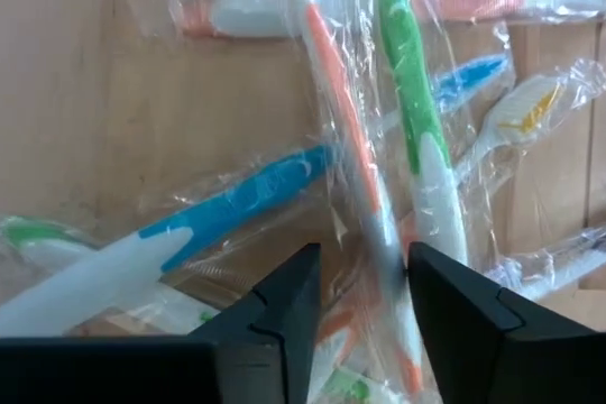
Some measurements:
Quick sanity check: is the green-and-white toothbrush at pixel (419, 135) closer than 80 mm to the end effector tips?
Yep
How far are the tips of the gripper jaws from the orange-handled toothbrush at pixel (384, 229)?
10 mm
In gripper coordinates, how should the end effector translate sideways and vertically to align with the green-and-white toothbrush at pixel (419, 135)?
Right 14 mm; up 35 mm
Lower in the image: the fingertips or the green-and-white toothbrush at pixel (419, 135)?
The fingertips
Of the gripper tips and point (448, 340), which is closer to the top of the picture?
The gripper tips
